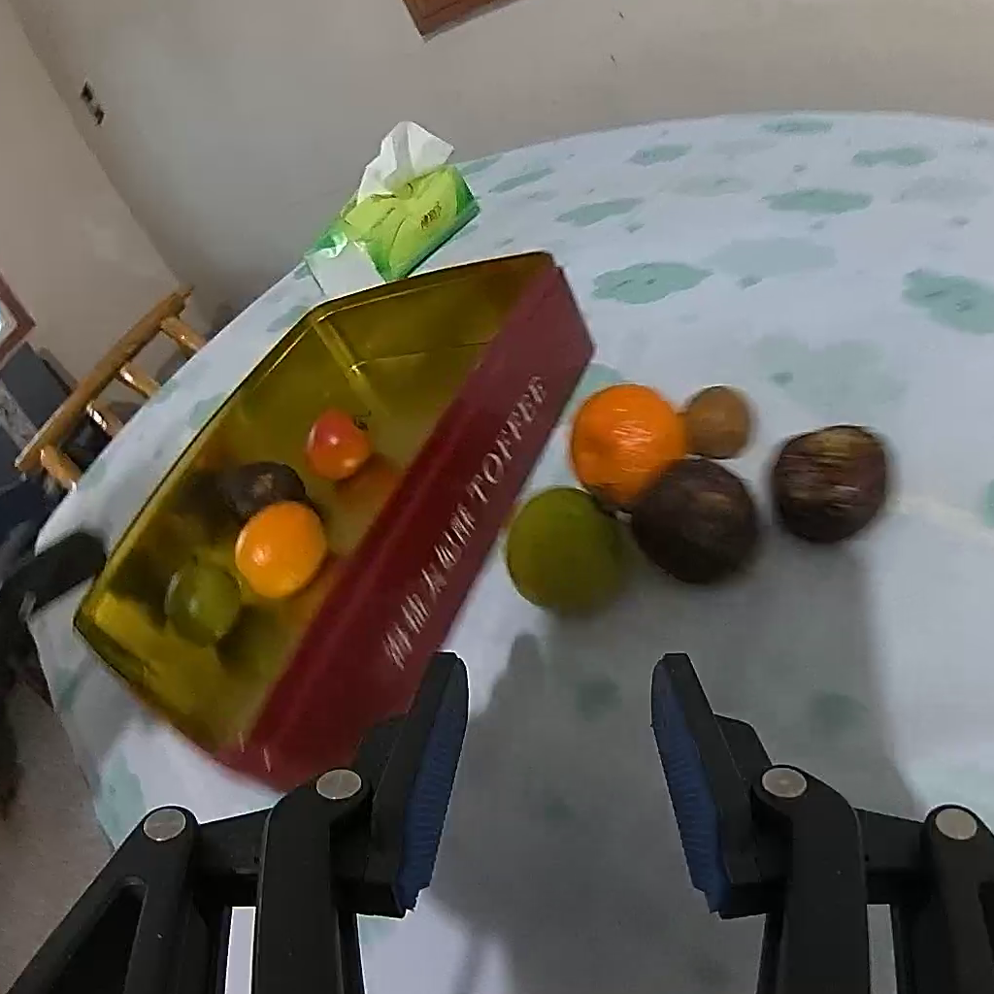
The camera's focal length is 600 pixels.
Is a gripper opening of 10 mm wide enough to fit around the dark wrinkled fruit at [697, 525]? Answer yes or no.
no
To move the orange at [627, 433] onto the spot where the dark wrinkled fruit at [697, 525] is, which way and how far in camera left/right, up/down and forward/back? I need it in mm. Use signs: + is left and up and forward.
-17, -27, -19
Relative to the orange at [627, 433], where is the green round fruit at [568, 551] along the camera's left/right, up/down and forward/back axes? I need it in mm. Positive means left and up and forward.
18, -34, -17
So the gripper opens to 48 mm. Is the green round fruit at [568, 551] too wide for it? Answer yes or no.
no
